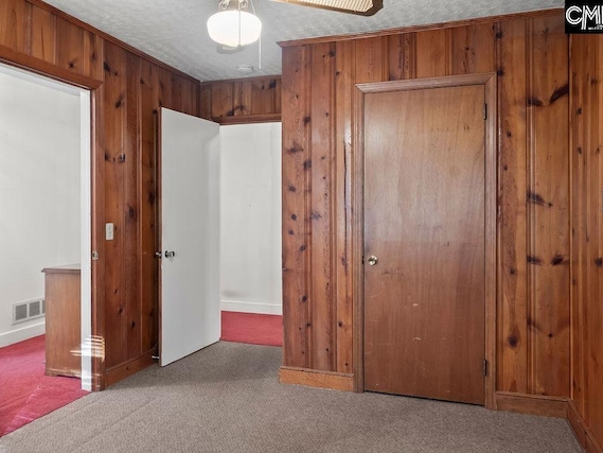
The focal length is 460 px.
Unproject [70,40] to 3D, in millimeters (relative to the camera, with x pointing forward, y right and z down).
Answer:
(2866, -1462, -1173)

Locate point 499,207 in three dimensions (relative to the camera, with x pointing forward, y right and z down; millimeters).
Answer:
(2911, 1240, -119)

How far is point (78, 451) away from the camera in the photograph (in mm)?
2331

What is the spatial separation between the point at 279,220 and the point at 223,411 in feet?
10.0

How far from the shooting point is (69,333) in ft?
10.9

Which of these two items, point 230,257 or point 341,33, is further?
point 230,257

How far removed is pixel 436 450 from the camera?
7.89 ft

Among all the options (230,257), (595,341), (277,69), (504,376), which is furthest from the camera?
(230,257)

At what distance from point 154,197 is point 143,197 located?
144mm

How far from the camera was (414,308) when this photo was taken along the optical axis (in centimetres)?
306

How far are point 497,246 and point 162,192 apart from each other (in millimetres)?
2447

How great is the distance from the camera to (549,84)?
9.31 feet

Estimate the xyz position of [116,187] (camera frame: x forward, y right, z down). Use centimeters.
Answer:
(331, -135, -29)

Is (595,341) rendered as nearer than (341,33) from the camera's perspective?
Yes

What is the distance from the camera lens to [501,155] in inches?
114

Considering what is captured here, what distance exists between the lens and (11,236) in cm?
425

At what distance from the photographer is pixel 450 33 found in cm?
298

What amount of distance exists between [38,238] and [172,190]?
1.85m

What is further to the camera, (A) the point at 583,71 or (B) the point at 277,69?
(B) the point at 277,69

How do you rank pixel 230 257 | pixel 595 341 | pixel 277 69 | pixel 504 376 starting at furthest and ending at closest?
pixel 230 257 > pixel 277 69 > pixel 504 376 > pixel 595 341

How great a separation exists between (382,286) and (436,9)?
5.76ft

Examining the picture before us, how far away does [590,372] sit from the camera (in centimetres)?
238

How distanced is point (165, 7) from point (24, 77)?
2.12m
